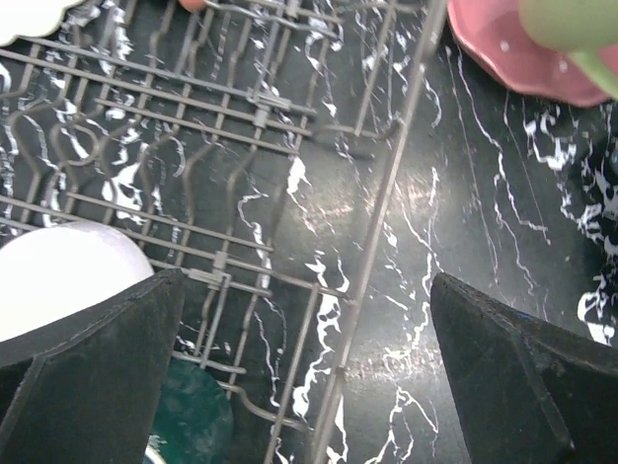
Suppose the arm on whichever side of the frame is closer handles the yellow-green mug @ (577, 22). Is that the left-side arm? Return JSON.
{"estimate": "no"}

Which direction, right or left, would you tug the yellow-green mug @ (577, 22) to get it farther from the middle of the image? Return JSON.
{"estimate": "right"}

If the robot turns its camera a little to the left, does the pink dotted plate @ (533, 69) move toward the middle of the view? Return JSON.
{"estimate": "no"}

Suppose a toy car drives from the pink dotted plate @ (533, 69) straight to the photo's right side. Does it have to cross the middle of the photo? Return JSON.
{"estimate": "no"}

